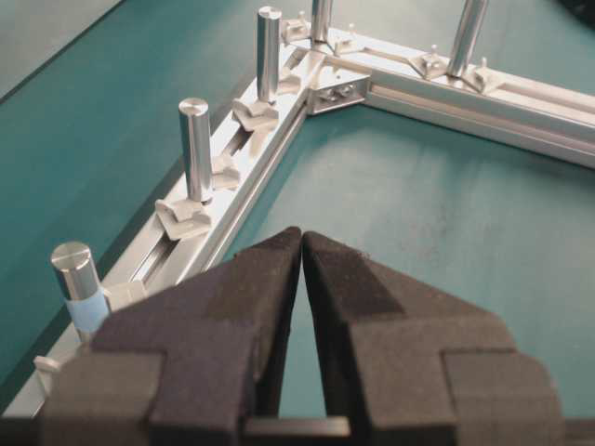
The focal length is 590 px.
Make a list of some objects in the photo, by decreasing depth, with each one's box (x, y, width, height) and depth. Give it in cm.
silver metal cylinder: [311, 0, 22, 43]; 38.1 cm
silver metal cylinder: [447, 0, 42, 77]; 35.7 cm
aluminum profile frame: [5, 35, 590, 381]; 34.9 cm
silver metal cylinder: [257, 7, 25, 96]; 29.3 cm
silver metal cylinder: [178, 98, 35, 105]; 24.2 cm
silver metal cylinder: [50, 242, 60, 100]; 18.8 cm

